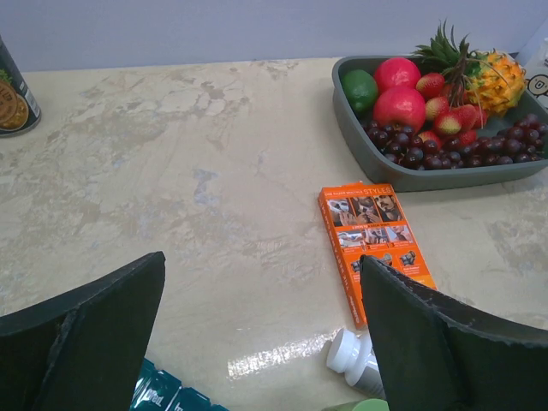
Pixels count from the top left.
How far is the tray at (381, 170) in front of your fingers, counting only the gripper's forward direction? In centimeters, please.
24.6 cm.
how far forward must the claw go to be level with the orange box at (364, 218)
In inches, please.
7.2 in.
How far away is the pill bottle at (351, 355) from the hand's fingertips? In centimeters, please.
20.0 cm.
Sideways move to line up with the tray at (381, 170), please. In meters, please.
Right by 0.144 m.
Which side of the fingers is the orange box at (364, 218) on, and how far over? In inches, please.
Right by 4.5 in.
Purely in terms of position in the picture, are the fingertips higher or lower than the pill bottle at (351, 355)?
Higher.
